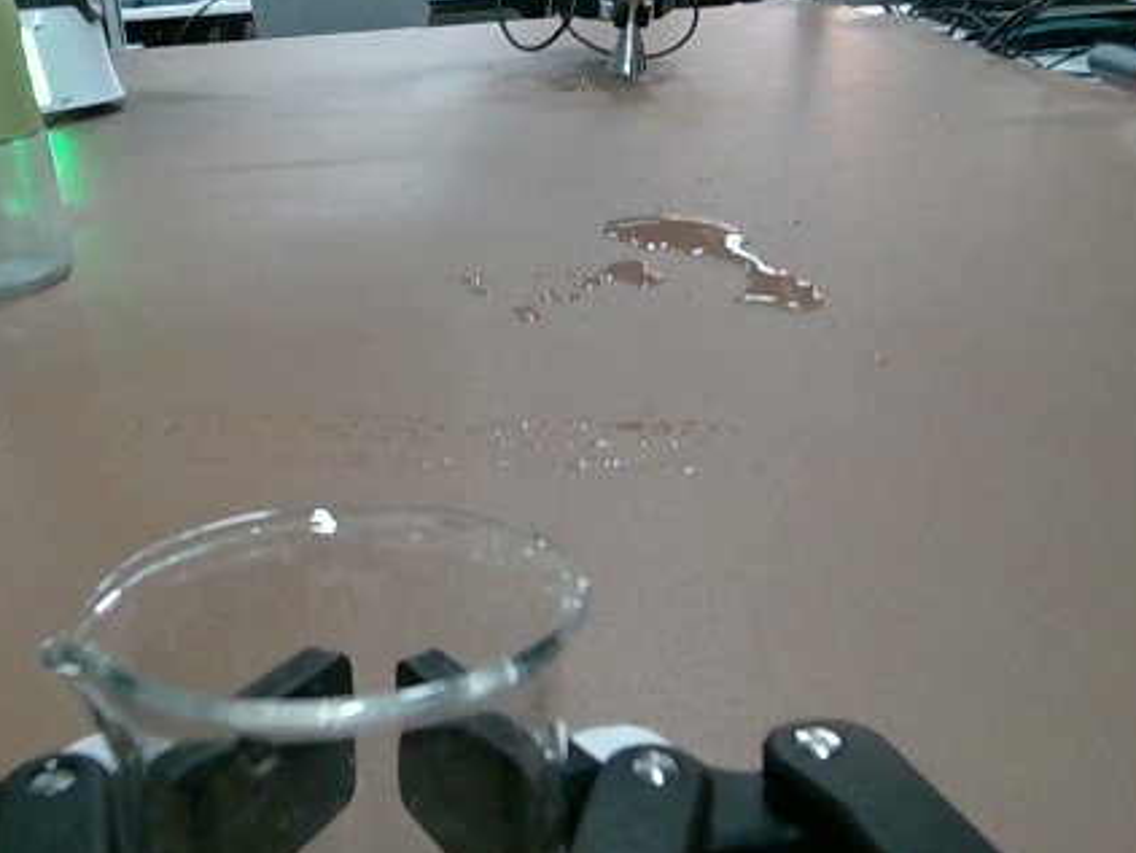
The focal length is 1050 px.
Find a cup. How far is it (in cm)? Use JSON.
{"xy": [286, 730], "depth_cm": 11.0}
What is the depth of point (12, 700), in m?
0.268
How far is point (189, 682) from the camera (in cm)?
18.2
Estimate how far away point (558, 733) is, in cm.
11.6
